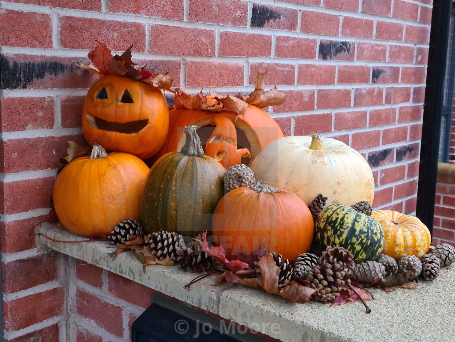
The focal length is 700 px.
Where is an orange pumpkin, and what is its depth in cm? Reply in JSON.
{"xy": [224, 131], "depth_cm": 163.0}
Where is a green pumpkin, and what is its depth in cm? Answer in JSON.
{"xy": [183, 189], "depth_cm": 139.1}
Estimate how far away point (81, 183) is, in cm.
144.7
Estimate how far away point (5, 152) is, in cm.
147.3
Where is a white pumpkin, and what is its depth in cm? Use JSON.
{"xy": [315, 169], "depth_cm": 150.4}
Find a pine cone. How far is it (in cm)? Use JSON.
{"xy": [165, 244], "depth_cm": 136.1}
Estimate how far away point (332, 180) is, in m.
1.501
